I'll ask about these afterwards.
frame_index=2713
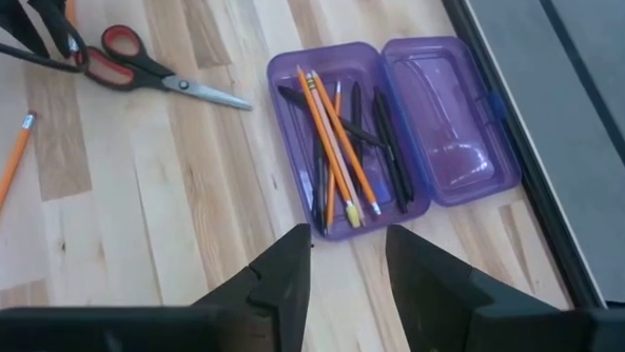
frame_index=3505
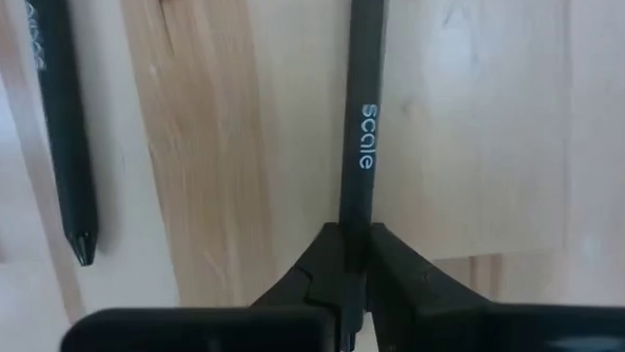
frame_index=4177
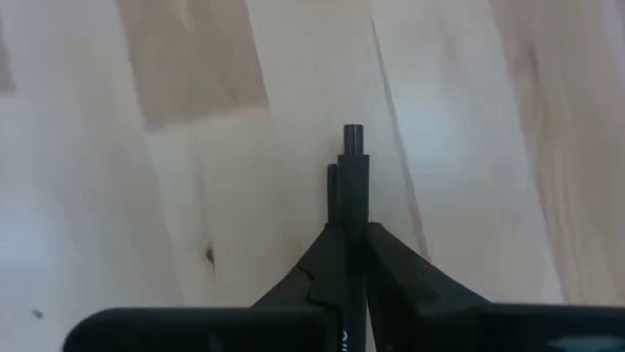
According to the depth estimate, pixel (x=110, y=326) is 35 mm from the camera.
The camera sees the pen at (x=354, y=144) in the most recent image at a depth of 112 mm.
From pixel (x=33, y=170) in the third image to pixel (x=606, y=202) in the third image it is 209 mm.
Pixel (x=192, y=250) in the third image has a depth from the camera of 124 mm.
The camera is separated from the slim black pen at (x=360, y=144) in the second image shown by 98 mm.
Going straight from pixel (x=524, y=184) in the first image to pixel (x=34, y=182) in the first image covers 558 mm.
